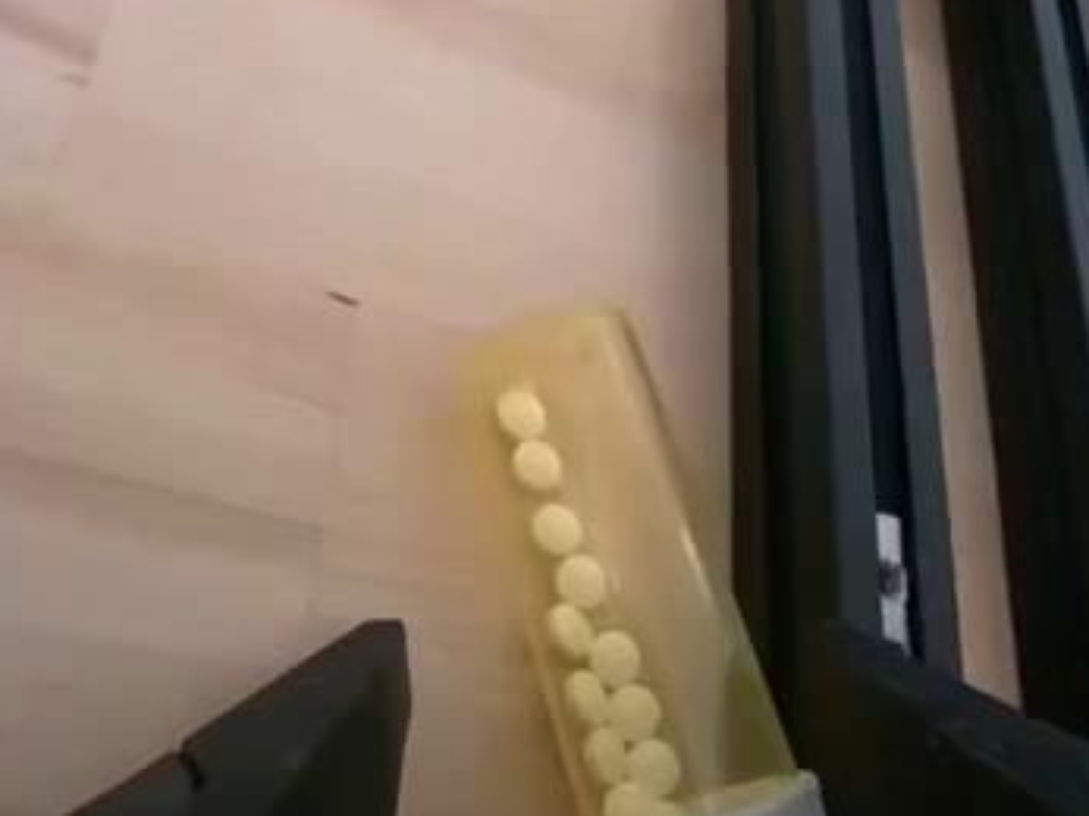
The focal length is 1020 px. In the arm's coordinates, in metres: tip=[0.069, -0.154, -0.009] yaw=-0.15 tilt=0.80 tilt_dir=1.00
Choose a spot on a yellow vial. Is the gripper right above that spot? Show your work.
Yellow vial: pixel (635, 607)
Spot straight below the gripper: (615, 653)
Error right in the picture ≈ 0.002 m
Error up in the picture ≈ 0.004 m
Picture right, in the arm's axes = (cos(yaw), sin(yaw)) = (cos(-0.15), sin(-0.15)) = (0.989, -0.149)
Picture up, in the arm's axes = (-sin(yaw), cos(yaw)) = (0.149, 0.989)
Move = error right × picture right + error up × picture up = 0.002 × (0.989, -0.149) + 0.004 × (0.149, 0.989) = (0.003, 0.004) m
New position = tip + move = (0.069, -0.154) + (0.003, 0.004) = (0.072, -0.150) m
Distance to move = √(0.003² + 0.004²) = 0.005 m
Lined up (within 0.02 m)? 0.005 < 0.02, so yes
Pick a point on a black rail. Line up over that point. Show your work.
Black rail: pixel (792, 324)
Spot straight below the gripper: (615, 653)
Error right in the picture ≈ 0.028 m
Error up in the picture ≈ 0.045 m
Picture right, in the arm's axes = (cos(yaw), sin(yaw)) = (cos(-0.15), sin(-0.15)) = (0.989, -0.149)
Picture up, in the arm's axes = (-sin(yaw), cos(yaw)) = (0.149, 0.989)
Move = error right × picture right + error up × picture up = 0.028 × (0.989, -0.149) + 0.045 × (0.149, 0.989) = (0.034, 0.040) m
New position = tip + move = (0.069, -0.154) + (0.034, 0.040) = (0.103, -0.114) m
Distance to move = √(0.034² + 0.040²) = 0.052 m
Lined up to begin with (within 0.02 m)? 0.052 ≥ 0.02, so no
